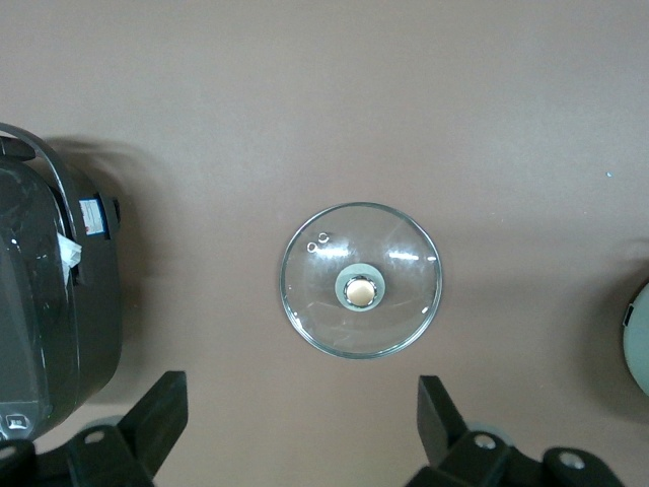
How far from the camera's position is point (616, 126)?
1.788 ft

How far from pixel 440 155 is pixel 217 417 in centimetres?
53.3

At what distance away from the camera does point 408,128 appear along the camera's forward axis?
556mm

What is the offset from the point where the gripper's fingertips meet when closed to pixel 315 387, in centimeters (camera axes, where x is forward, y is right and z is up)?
(45.3, -0.8, -15.7)

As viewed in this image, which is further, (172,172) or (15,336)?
(172,172)

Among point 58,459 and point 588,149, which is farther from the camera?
point 588,149

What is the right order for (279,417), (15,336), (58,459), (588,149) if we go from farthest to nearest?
(279,417) > (588,149) > (15,336) > (58,459)

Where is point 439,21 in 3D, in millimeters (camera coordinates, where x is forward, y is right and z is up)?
(534, 153, 310)

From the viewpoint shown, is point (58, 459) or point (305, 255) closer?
point (58, 459)

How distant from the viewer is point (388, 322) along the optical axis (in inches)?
23.39

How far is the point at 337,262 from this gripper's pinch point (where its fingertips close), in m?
0.423

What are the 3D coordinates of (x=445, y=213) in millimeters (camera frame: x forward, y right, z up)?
(571, 171, 50)

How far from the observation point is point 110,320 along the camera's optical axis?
1.736 feet

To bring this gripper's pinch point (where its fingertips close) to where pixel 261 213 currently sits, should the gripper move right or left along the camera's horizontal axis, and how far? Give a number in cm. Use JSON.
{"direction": "left", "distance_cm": 8.8}

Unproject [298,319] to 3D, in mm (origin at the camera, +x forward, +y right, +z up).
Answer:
(599, -44, -108)

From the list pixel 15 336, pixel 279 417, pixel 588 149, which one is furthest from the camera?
pixel 279 417

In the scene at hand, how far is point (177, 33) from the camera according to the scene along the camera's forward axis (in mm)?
548

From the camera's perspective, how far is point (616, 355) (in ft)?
1.940

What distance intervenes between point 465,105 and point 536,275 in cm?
26.9

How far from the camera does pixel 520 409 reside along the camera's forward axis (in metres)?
0.608

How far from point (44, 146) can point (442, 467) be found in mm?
524

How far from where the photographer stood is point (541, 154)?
554 millimetres

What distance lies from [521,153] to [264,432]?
1.901 ft

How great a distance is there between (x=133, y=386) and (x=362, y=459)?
1.273ft

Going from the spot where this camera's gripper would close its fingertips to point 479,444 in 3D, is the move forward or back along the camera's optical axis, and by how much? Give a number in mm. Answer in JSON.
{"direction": "back", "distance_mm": 60}

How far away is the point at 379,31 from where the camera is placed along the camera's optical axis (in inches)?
21.21

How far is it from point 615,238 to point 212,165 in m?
0.597
